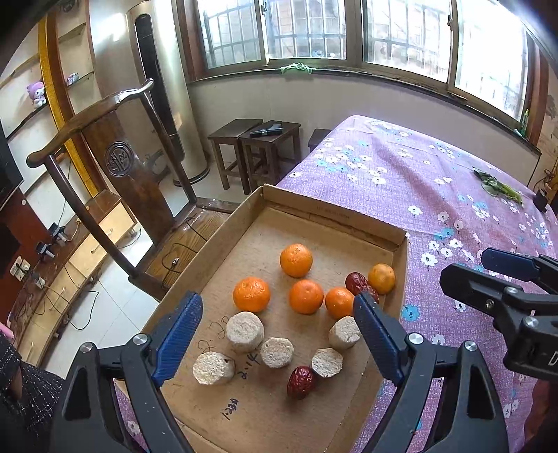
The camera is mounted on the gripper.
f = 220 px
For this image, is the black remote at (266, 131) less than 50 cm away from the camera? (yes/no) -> no
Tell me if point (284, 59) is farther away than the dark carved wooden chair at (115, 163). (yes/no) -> yes
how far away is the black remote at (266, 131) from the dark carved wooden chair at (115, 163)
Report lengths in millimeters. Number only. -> 953
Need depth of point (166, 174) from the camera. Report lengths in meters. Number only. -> 1.939
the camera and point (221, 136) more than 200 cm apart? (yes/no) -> no
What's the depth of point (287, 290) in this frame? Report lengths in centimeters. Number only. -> 22.7
